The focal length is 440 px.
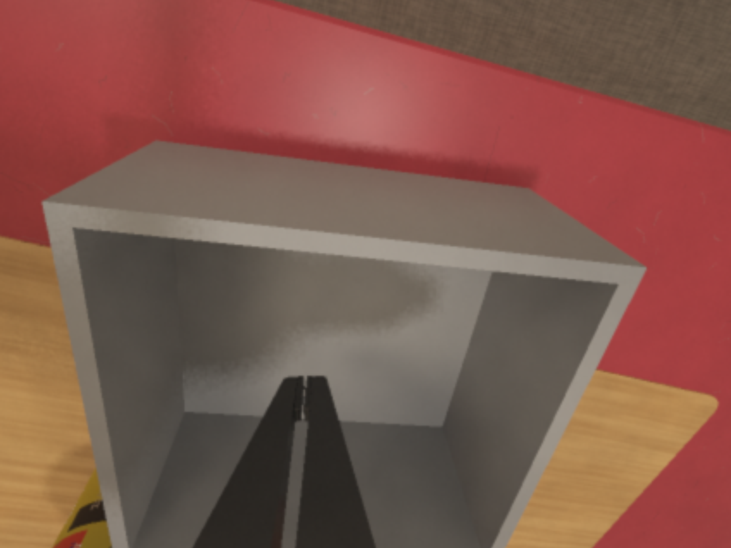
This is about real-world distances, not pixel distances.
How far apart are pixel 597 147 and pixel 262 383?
184mm

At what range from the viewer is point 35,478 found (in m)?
0.24

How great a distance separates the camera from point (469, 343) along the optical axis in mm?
216

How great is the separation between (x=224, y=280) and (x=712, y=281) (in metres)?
0.23

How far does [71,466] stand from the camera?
0.777 ft

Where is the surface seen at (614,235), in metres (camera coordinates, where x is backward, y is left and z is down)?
(-0.202, -0.113, -0.017)

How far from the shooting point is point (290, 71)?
0.16 meters

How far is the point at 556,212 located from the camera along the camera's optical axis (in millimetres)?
157

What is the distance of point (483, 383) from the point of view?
0.643 feet

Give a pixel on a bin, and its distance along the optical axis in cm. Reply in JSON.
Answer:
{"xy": [385, 338], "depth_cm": 21.2}

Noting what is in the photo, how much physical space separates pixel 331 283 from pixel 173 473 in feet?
0.36

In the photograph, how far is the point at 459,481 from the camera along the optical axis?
8.26 inches

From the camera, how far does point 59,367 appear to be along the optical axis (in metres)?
0.21

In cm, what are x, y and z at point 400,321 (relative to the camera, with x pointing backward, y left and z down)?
(-20.8, -1.7, 2.3)
